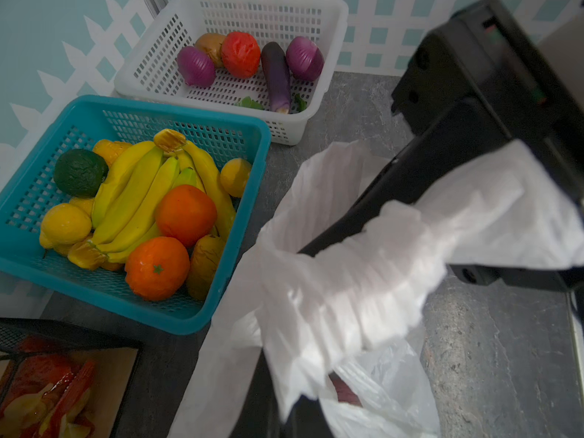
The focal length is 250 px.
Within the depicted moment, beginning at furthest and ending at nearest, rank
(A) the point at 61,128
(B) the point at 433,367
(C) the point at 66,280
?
(A) the point at 61,128 → (B) the point at 433,367 → (C) the point at 66,280

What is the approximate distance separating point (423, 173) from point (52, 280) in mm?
383

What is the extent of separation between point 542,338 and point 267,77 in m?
0.53

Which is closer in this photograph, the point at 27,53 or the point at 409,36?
the point at 27,53

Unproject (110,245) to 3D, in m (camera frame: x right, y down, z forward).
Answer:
(-0.249, 0.034, 0.329)

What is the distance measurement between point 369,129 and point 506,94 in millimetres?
381

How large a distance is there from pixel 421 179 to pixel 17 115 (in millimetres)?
512

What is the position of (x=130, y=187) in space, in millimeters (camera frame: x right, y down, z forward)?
(-241, -45, 358)

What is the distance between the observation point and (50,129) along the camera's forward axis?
36.3cm

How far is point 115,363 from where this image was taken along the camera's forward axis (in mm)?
317

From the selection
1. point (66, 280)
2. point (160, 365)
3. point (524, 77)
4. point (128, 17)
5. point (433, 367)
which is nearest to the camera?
point (524, 77)

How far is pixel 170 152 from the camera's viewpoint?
1.203 feet

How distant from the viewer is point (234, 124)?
1.123 feet

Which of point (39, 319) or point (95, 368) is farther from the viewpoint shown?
point (39, 319)

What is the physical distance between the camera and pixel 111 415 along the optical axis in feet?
1.00

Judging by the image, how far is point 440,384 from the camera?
303mm

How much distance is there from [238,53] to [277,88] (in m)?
0.10

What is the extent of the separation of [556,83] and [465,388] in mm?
333

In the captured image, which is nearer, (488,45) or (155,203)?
(488,45)

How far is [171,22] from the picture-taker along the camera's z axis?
1.508ft

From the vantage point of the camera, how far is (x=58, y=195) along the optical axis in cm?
38.0

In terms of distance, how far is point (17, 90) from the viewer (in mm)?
324

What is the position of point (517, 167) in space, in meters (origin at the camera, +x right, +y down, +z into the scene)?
(0.053, -0.011, 0.060)
